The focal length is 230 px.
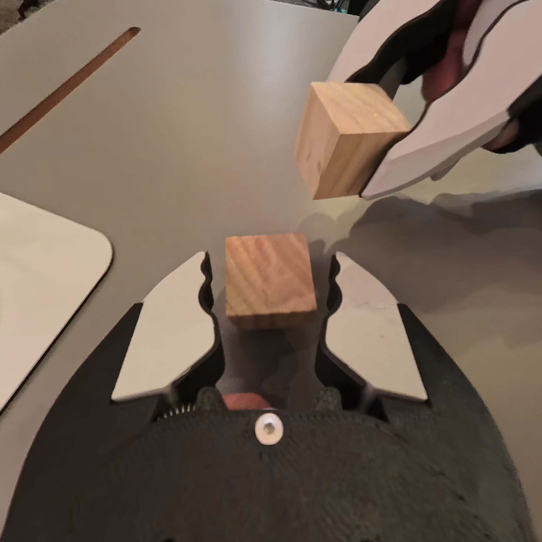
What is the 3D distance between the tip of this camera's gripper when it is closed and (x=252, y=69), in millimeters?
299

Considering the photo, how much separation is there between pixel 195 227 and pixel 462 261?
233 mm

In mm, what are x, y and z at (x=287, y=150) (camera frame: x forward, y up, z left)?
(242, 128, -17)

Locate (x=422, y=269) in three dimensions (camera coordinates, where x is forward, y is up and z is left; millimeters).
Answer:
(191, 1, -127)

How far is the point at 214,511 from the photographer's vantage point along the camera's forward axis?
39 millimetres

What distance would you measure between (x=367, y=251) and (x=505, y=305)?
0.112 m

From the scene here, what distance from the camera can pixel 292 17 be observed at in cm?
35.2

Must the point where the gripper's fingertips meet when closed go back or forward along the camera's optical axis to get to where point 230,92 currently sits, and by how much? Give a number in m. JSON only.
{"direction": "forward", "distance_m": 0.136}

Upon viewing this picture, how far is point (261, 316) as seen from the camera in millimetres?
128

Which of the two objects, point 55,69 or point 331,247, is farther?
point 55,69

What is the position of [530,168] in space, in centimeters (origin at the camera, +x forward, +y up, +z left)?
(23.6, 10.6, -26.9)

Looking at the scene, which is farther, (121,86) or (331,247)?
(121,86)

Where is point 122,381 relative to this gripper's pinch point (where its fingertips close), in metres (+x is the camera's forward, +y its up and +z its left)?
(-0.081, -0.040, 0.041)

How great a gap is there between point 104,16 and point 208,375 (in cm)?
55.1

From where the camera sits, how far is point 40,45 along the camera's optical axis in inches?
12.27

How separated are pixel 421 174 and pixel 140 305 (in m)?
0.133

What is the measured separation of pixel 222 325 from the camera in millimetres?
171

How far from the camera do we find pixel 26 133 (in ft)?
0.808

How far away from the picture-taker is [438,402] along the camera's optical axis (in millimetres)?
58

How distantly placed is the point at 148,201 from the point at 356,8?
1.764 meters

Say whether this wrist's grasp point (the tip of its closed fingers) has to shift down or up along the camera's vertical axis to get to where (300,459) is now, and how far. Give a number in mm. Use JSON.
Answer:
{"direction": "down", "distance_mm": 47}

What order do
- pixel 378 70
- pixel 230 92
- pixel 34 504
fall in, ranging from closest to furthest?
1. pixel 34 504
2. pixel 378 70
3. pixel 230 92

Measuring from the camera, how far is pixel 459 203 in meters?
0.218

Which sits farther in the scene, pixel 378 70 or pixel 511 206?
pixel 511 206

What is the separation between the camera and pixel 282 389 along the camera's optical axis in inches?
6.11

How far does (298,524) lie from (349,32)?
20.00 inches

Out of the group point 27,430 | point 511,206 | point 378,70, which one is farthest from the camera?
point 511,206
